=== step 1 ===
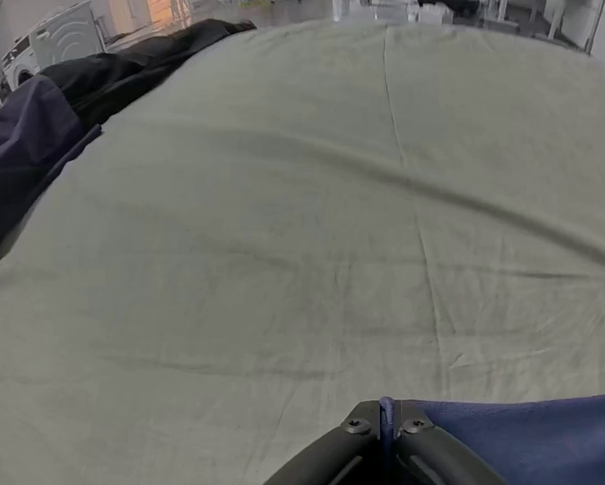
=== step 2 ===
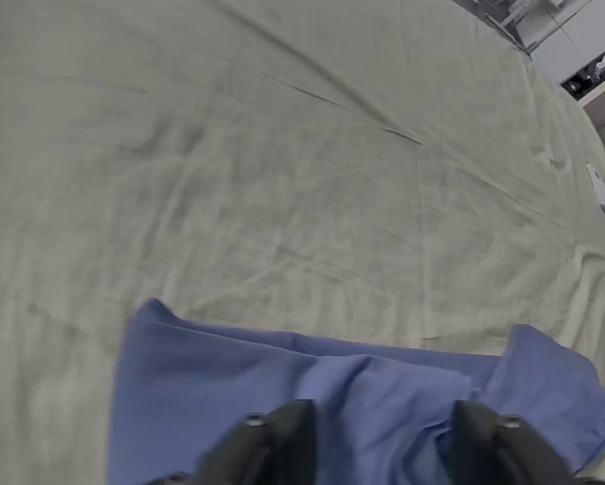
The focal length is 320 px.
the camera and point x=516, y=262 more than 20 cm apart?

Yes

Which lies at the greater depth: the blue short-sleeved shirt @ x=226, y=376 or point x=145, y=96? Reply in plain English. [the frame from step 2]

Point x=145, y=96 is farther.

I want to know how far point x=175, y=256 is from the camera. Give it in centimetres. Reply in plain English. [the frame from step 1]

Approximately 22.9 cm.

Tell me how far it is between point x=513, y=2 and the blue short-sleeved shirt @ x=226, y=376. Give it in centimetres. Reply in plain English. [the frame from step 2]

They're about 570.7 cm apart.

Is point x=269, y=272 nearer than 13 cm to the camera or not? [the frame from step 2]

No

